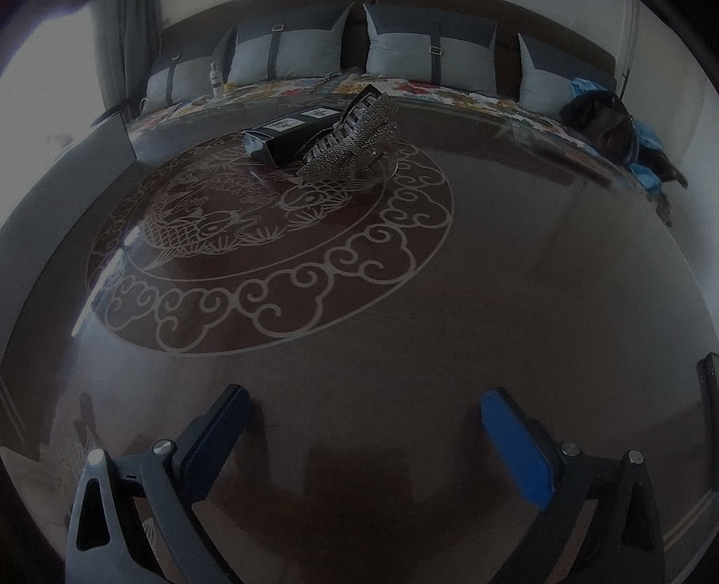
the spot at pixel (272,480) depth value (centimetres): 9.4
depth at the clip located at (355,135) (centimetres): 16.4
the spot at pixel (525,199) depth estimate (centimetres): 21.3
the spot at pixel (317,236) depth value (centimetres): 17.1
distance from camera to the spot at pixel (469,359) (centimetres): 12.7
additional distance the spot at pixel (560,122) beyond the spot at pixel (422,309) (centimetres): 62.1
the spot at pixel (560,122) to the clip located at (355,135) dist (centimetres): 125.2
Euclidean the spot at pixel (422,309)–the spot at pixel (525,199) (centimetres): 17.5
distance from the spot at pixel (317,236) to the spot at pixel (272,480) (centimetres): 14.1
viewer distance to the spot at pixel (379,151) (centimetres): 18.7
